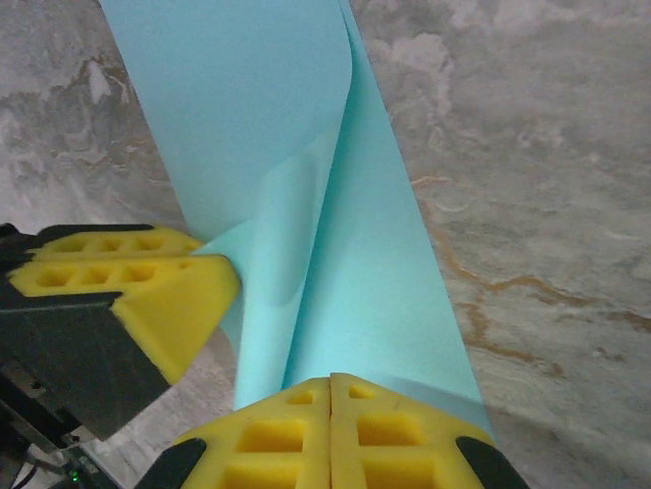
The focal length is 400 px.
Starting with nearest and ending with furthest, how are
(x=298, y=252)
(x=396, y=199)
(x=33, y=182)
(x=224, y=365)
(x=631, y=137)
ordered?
(x=631, y=137) → (x=396, y=199) → (x=298, y=252) → (x=224, y=365) → (x=33, y=182)

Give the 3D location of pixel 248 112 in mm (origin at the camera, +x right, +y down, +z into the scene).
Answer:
(-23, -40, 121)

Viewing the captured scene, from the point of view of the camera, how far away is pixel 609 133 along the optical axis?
0.211 ft

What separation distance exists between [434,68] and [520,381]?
68 mm

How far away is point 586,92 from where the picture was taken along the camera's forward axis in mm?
65

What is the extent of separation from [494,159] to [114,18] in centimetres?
16.2

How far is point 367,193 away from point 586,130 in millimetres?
47

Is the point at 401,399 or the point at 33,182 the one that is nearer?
the point at 401,399

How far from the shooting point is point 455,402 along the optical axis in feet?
0.317

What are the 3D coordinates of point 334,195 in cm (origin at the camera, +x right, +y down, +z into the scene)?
(0.2, -1.3, 10.5)

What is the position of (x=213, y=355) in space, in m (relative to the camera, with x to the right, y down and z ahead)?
(-0.049, 0.049, 0.175)

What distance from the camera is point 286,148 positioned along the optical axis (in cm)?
11.4

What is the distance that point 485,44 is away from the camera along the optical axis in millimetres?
73

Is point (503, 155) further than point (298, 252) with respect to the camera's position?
No

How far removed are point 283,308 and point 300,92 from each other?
0.063 meters

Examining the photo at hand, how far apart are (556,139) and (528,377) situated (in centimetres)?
4.9

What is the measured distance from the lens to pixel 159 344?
0.118 meters

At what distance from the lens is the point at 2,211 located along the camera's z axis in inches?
15.84

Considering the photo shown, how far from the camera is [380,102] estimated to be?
0.297ft

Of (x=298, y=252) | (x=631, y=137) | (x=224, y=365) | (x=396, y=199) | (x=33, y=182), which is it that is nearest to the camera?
(x=631, y=137)

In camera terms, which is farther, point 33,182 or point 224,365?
point 33,182

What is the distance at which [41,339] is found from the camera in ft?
0.357

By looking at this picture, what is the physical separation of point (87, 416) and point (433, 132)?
130 mm
